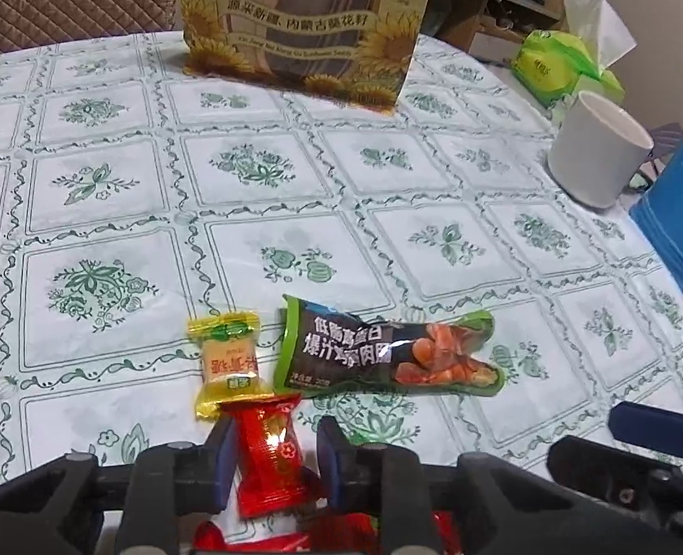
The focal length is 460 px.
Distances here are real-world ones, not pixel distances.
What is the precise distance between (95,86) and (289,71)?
0.523 feet

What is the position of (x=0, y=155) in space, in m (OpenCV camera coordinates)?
(-0.222, -0.088, 0.240)

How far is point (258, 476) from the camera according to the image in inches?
5.96

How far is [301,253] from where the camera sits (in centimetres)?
24.6

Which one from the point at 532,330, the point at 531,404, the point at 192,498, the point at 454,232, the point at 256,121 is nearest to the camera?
the point at 192,498

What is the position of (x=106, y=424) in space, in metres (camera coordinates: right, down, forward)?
(-0.092, 0.058, 0.159)

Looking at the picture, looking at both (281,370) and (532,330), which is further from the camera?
(532,330)

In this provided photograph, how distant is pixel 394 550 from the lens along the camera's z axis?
0.201 ft

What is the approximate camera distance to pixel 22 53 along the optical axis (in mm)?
337

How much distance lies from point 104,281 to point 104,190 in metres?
0.071

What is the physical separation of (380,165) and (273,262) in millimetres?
129

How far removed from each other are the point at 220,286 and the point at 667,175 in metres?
0.424

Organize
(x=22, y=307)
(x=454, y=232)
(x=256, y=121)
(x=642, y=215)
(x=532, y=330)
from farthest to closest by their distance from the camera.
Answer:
(x=642, y=215), (x=256, y=121), (x=454, y=232), (x=532, y=330), (x=22, y=307)

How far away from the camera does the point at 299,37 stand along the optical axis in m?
0.327

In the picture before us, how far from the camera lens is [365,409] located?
197mm

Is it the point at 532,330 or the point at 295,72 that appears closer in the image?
the point at 532,330

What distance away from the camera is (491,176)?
359 millimetres

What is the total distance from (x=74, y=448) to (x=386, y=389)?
137mm

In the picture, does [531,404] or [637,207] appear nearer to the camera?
[531,404]

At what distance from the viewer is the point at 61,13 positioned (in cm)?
72.8

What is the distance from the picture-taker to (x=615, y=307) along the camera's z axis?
29.9cm

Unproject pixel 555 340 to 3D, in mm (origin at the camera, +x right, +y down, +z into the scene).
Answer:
(131, 36, 258)

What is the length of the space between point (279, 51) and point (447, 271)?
219mm
